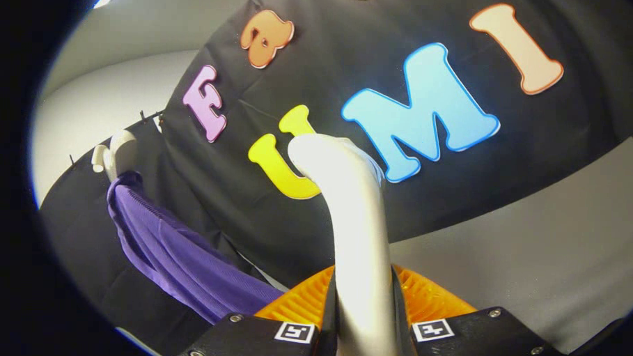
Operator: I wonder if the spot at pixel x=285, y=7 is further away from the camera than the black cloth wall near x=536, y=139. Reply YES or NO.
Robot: YES
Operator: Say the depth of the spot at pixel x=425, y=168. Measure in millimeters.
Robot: Roughly 538 mm from the viewpoint.
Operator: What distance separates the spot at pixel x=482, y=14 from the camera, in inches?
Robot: It's about 11.8 in away.
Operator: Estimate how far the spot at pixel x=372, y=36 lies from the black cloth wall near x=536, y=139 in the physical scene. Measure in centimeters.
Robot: Straight line: 52.8 cm.
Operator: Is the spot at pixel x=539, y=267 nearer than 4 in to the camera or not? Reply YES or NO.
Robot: NO
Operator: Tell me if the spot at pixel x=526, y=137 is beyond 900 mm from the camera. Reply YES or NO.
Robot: NO
